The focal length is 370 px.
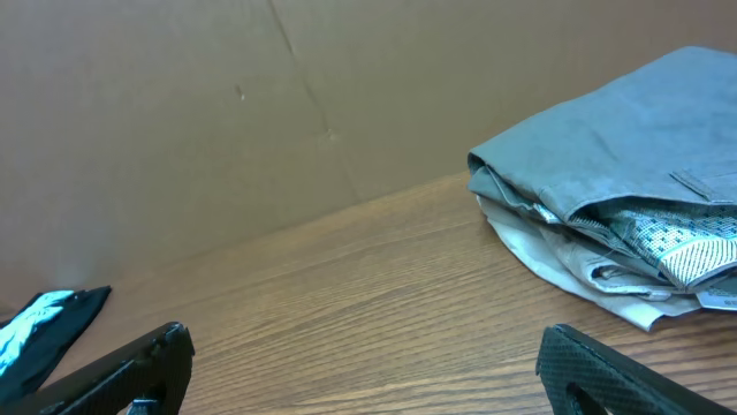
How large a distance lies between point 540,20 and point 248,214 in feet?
1.801

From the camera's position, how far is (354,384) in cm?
31.9

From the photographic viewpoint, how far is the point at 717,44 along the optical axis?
506 mm

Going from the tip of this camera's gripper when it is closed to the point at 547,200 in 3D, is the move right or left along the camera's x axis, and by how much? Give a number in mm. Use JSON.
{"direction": "right", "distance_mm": 134}

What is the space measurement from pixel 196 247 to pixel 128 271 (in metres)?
0.168

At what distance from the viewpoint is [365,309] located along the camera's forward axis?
0.400m

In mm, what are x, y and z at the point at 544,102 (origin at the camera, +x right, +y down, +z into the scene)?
(267, -155, 555)

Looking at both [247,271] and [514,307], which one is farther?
[247,271]

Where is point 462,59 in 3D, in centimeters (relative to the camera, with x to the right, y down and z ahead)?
(13.9, -21.0, 53.3)

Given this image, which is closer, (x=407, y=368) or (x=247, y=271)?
(x=407, y=368)

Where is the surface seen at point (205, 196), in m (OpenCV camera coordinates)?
(-0.281, -0.016, 0.655)

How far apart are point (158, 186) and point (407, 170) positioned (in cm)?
43.1

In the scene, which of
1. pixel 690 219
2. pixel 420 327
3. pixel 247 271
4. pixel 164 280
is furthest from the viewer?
pixel 164 280

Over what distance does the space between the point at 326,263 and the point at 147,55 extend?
39.8 cm

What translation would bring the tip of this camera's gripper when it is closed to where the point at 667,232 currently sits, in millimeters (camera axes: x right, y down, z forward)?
(195, -18, 143)

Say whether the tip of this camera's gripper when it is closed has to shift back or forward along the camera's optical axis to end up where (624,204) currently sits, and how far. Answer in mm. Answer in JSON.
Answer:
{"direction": "forward", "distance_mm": 161}

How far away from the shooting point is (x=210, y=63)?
544 millimetres

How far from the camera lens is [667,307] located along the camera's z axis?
25.9cm

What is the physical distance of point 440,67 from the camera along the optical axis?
0.539 metres

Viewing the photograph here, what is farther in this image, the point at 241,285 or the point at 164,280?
the point at 164,280

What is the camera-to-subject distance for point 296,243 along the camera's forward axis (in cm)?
60.3

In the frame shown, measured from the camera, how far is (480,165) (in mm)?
412

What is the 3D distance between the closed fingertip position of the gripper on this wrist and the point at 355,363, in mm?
268

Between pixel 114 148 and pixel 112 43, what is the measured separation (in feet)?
0.553

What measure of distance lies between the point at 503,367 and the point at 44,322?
75.9 cm

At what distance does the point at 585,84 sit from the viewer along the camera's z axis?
54.1 cm

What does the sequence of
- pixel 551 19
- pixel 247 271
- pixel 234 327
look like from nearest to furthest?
1. pixel 234 327
2. pixel 551 19
3. pixel 247 271
